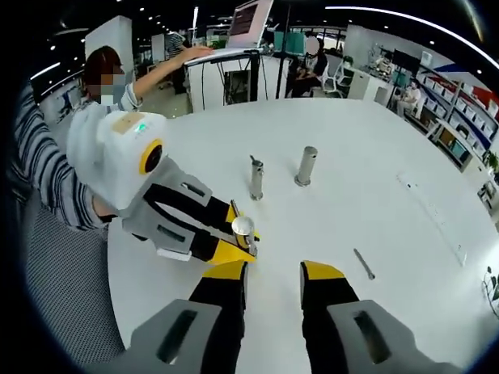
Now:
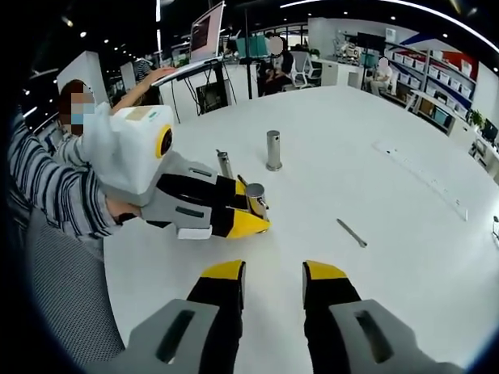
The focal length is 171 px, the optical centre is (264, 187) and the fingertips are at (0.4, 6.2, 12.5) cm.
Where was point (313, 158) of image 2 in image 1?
[340, 180]
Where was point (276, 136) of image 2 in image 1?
[313, 155]
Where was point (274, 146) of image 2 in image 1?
[308, 164]
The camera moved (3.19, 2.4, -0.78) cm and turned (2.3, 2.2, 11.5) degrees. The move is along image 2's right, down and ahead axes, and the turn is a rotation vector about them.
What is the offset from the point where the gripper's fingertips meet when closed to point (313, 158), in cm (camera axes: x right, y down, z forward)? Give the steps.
Same point in image 1: (340, 180)
Lens distortion: too large to triangulate
Estimated depth ≈ 30.1 cm
Right of the camera ≈ 9.0 cm
Down from the camera ≈ -5.2 cm
Offset = (right, down, depth) − fingertips = (9.0, -5.2, 30.1) − (0.4, 6.2, 12.5) = (8.6, -11.4, 17.6) cm
Between the fingers? no
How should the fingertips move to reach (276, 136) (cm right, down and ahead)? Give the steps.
Same point in image 1: (313, 155)
Lens distortion: too large to triangulate
Estimated depth ≈ 24.0 cm
Right of the camera ≈ 1.8 cm
Down from the camera ≈ -7.3 cm
Offset = (right, down, depth) − fingertips = (1.8, -7.3, 24.0) − (0.4, 6.2, 12.5) = (1.4, -13.5, 11.5) cm
Between the fingers? no
